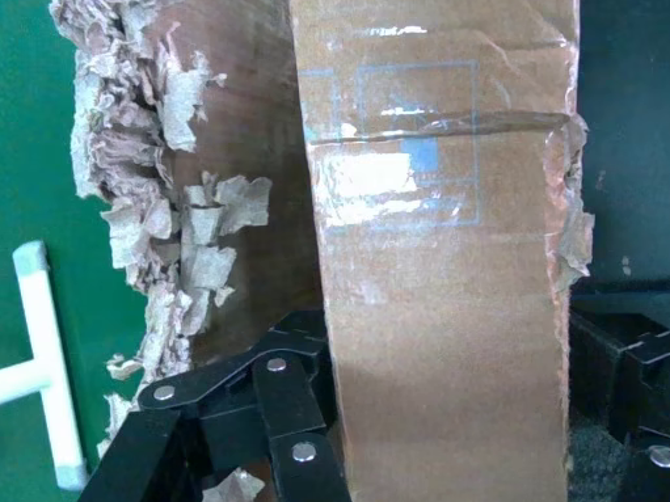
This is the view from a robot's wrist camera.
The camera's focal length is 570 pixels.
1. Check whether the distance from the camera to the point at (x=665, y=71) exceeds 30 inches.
Nope.
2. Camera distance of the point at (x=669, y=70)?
Maybe 0.330 metres.
